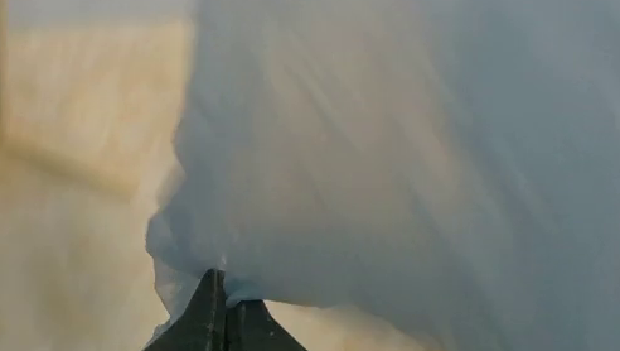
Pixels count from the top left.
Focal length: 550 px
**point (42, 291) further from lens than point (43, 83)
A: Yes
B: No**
B

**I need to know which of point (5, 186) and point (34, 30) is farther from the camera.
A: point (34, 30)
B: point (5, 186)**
A

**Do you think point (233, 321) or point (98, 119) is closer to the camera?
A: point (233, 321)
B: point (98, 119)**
A

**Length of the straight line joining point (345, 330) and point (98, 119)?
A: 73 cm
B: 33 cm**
B

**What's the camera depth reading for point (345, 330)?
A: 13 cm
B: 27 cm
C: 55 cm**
C

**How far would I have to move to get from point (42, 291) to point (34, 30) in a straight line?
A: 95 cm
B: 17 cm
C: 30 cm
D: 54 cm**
C

